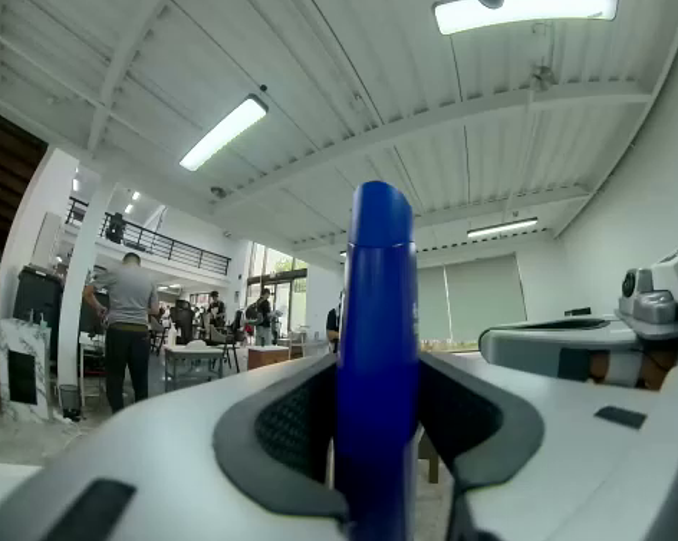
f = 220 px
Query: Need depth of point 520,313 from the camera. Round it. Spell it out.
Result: three hundred seventy-four centimetres
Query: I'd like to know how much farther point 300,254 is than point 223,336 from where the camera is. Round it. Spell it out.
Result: one hundred twenty-six centimetres
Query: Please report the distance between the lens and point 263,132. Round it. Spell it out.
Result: one hundred eighty-one centimetres
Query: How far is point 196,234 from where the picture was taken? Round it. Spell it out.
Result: five hundred thirty-five centimetres
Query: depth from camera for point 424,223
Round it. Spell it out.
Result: three hundred nineteen centimetres
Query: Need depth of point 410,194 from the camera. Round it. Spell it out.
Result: two hundred seventy centimetres
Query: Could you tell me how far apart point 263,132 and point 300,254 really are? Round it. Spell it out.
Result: three hundred eight centimetres
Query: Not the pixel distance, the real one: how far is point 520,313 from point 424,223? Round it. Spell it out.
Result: three hundred eighteen centimetres
